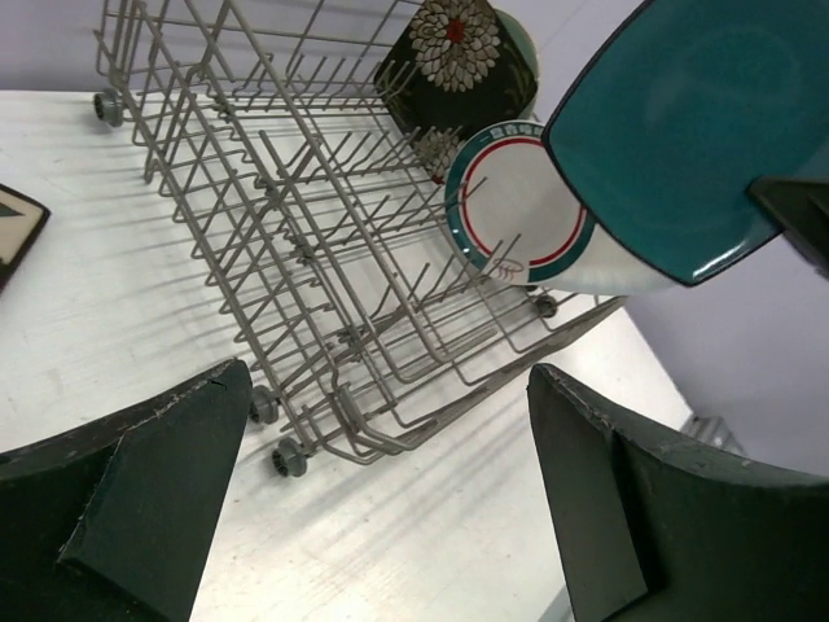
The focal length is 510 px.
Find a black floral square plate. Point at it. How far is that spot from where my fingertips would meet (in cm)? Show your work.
Where the fingertips would meet: at (386, 373), depth ~ 14.9 cm
Black floral square plate: at (456, 77), depth ~ 63.6 cm
Ahead = object depth - fingertip depth = 63.6 - 14.9 = 48.7 cm
Right of the fingertips ~ 7.1 cm
Down from the fingertips ~ -31.7 cm
Total distance = sqrt(ahead**2 + right**2 + down**2) = sqrt(48.7**2 + 7.1**2 + (-31.7)**2) = 58.5 cm
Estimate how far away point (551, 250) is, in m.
0.636
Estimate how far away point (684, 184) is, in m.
0.359
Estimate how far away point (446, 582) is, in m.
0.493
